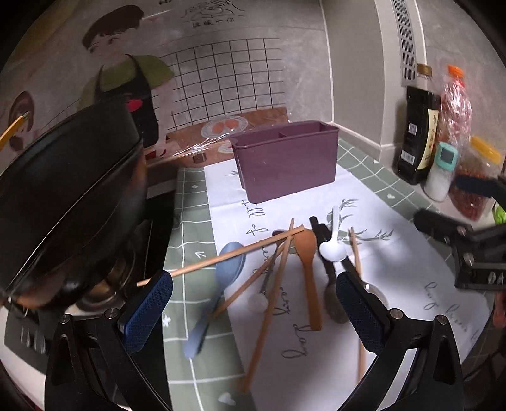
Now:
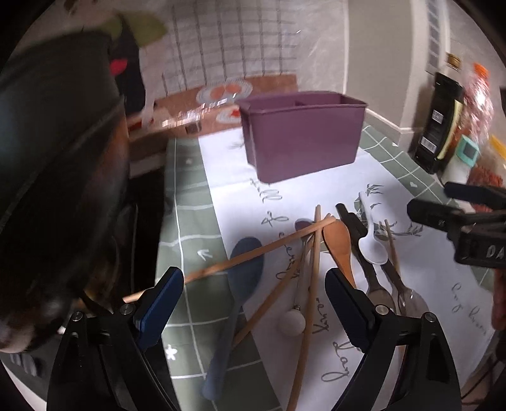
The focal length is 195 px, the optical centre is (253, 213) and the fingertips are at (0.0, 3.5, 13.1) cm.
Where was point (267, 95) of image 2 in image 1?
[259, 128]
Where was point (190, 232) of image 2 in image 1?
[191, 239]
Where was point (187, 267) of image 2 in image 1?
[186, 263]
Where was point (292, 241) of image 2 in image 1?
[267, 245]
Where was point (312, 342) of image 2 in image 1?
[273, 321]
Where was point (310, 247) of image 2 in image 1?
[281, 250]
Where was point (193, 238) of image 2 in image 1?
[193, 243]
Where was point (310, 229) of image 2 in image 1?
[281, 235]
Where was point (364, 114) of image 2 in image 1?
[340, 138]
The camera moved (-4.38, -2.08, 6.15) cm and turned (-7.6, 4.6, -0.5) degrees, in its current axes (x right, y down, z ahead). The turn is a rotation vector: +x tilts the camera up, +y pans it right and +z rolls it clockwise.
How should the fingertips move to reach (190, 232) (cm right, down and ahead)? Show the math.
Same point in image 1: (191, 239)
Lens distortion: small
Without the rotation = (191, 239) rotated by (7.6, -4.6, 0.5) degrees = (174, 213)
Parallax in y = 213 - 232 = -19 px
Pixels from centre = 213 - 213 = 0 px
Depth = (focal length · move down - pixels from centre · move ahead) / parallax = (195 · (-2.08) - 0 · 6.15) / (-19) = (-405.6 - 0) / (-19) = -405.6 / (-19) = 21.3 cm
Right of the camera ≈ -7.2 cm
Down from the camera ≈ 2.2 cm
Offset = (right, down, depth) - fingertips = (-7.2, 2.2, 21.3) - (0.0, 3.5, 13.1) = (-7.2, -1.3, 8.2) cm
If I closed now, would that point be between the fingertips? no
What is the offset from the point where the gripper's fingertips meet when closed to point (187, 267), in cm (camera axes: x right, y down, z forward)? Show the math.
Same point in image 1: (186, 263)
Lens distortion: small
Without the rotation = (186, 263) rotated by (7.6, -4.6, 0.5) degrees = (170, 237)
Parallax in y = 237 - 267 = -30 px
Pixels from centre = 237 - 213 = 24 px
Depth = (focal length · move down - pixels from centre · move ahead) / parallax = (195 · (-2.08) - 24 · 6.15) / (-30) = (-405.6 - 147.6) / (-30) = -553.2 / (-30) = 18.4 cm
Right of the camera ≈ -6.8 cm
Down from the camera ≈ 5.5 cm
Offset = (right, down, depth) - fingertips = (-6.8, 5.5, 18.4) - (0.0, 3.5, 13.1) = (-6.8, 2.0, 5.3) cm
If I closed now, would that point be between the fingertips? no
